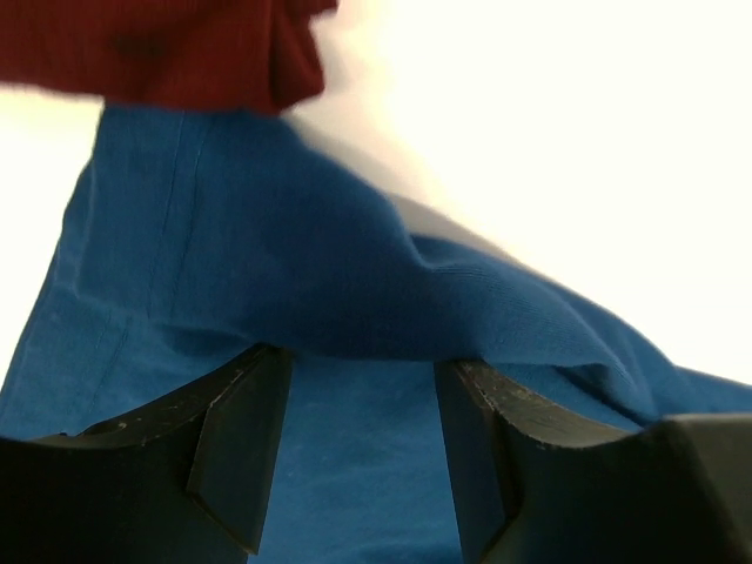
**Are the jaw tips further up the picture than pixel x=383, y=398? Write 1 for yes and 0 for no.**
1.

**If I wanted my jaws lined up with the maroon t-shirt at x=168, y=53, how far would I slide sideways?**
It's 0.031 meters to the left.

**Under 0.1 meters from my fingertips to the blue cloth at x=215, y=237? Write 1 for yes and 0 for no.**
1

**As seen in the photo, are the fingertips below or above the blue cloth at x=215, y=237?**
The fingertips appear below the blue cloth at x=215, y=237 in the photo.

